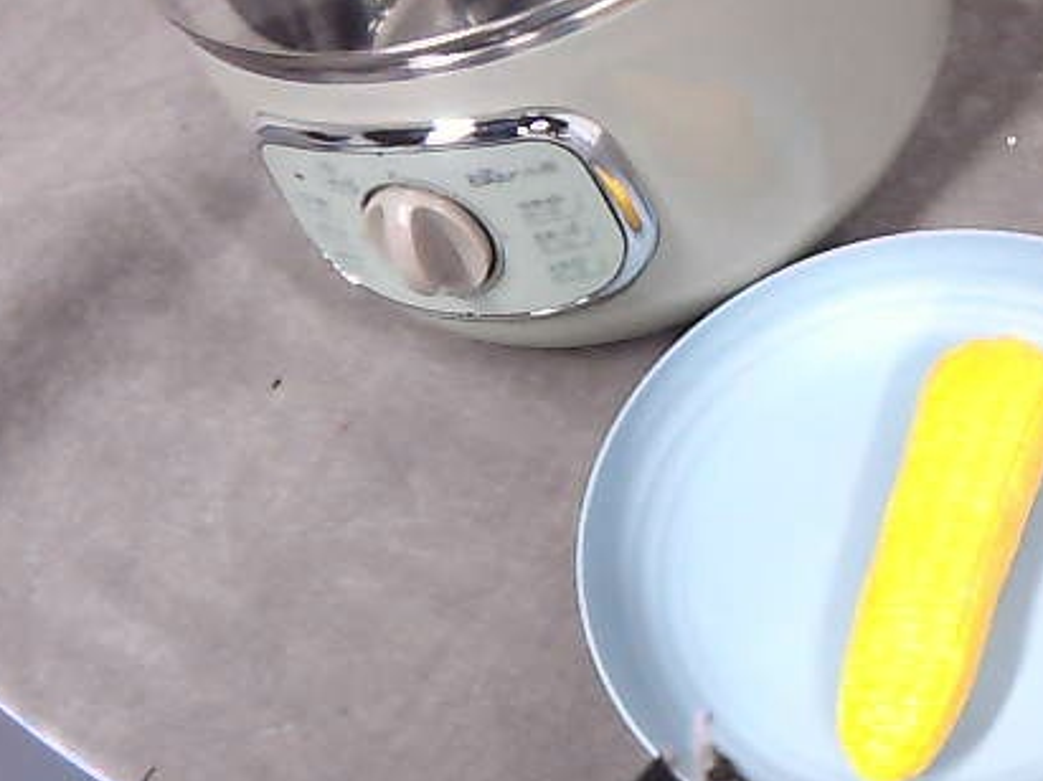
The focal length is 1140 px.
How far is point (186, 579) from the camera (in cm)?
41.5
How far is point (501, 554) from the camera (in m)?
0.384
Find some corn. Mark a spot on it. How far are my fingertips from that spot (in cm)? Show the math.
Where the fingertips would meet: pixel (692, 779), depth ~ 13.4 cm
Corn: pixel (990, 409), depth ~ 31.3 cm
Forward = object depth - fingertip depth = 31.3 - 13.4 = 17.9 cm
Right of the fingertips ~ 8.2 cm
Down from the fingertips ~ -6.7 cm
Straight-line distance = sqrt(forward**2 + right**2 + down**2) = sqrt(17.9**2 + 8.2**2 + (-6.7)**2) = 20.8 cm
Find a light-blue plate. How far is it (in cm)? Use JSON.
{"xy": [742, 472], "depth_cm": 36.7}
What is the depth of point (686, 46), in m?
0.301
